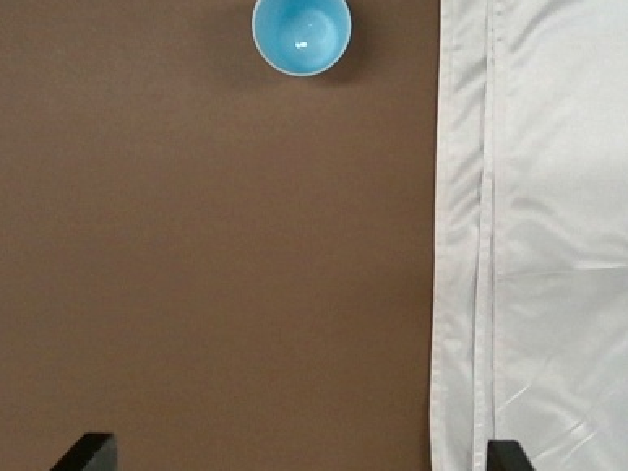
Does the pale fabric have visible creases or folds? Yes, it does.
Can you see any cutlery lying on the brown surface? No, there isn't any.
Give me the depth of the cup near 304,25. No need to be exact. 22in
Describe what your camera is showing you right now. I'm looking down at a plain brown surface with a small, round, light blue cup or bowl near the top edge. Shiny whitish fabric with creases and seams covers the right side. The dark tips of my gripper show at the bottom left and bottom right.
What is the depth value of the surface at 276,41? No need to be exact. 22in
